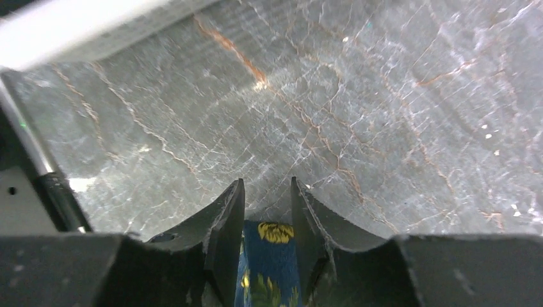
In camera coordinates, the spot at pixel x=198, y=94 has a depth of 19.8cm.
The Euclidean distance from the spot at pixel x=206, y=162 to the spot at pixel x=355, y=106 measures 11.4cm.
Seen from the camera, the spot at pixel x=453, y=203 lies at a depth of 19.9cm.
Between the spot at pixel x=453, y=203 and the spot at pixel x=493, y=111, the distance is 7.0cm.
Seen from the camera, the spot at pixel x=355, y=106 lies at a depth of 19.5cm.
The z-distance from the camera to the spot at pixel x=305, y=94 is 19.5cm.
